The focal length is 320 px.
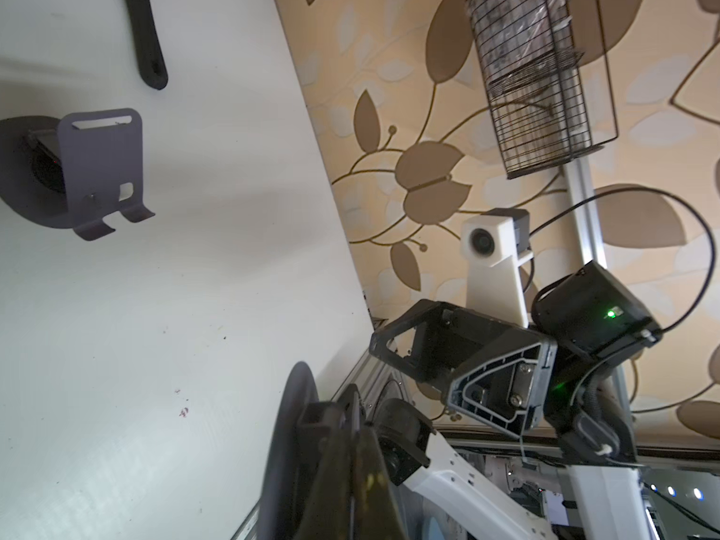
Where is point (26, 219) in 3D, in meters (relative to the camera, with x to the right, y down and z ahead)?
(-0.249, -0.035, 0.229)

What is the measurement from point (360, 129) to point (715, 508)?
2.960 ft

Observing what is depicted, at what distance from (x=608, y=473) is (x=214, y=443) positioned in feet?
1.289

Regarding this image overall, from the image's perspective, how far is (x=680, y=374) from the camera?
1.817 feet

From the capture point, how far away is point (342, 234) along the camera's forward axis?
0.632 m

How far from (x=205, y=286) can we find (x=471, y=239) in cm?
28.2

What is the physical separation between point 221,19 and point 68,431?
492 millimetres

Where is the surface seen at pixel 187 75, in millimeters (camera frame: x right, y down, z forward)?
(-209, -219, 374)

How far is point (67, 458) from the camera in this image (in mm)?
227

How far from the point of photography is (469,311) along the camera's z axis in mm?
289

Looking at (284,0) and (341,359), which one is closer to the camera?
(341,359)

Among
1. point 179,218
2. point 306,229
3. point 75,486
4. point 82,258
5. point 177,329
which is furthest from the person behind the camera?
point 306,229

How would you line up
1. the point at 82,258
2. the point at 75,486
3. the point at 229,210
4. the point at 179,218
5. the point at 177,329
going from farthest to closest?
the point at 229,210 > the point at 179,218 > the point at 177,329 > the point at 82,258 > the point at 75,486

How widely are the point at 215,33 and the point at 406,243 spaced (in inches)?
18.58

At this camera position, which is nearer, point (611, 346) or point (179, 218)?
point (611, 346)

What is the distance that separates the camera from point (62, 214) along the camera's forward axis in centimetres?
24.8

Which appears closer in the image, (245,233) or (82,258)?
(82,258)

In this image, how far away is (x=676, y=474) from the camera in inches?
22.72

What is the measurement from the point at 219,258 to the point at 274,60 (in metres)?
0.359

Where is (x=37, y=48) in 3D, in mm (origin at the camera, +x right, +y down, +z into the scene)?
(-266, -171, 252)

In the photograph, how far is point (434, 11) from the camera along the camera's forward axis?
55.3 cm

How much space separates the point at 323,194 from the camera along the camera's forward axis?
59.6 cm

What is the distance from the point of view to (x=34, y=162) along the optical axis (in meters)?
0.236
